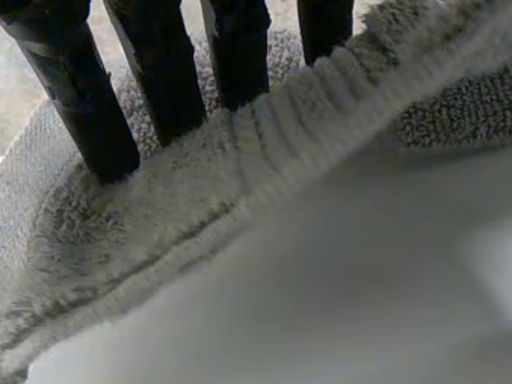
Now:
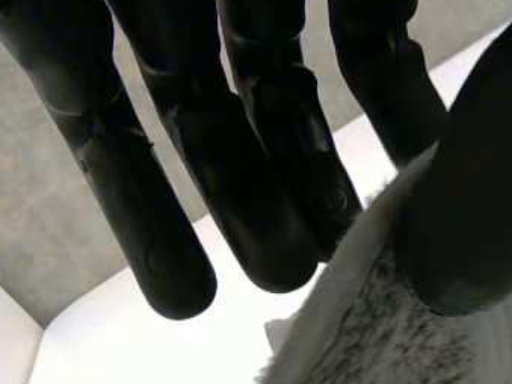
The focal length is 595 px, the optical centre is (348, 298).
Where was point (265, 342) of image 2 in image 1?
hidden
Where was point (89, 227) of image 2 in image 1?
out of view
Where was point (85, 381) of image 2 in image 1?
out of view
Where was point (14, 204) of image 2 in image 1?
out of view
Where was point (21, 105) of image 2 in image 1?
out of view
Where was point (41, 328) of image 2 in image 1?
out of view
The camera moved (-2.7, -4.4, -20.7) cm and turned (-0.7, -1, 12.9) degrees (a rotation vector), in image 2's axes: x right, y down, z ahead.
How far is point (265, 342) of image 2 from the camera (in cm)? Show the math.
Same point in image 1: hidden, so can't triangulate
Depth by eye ≈ 45.6 cm
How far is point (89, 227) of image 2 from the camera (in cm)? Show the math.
Same point in image 1: out of view, so can't triangulate
Depth by eye ≈ 75.5 cm
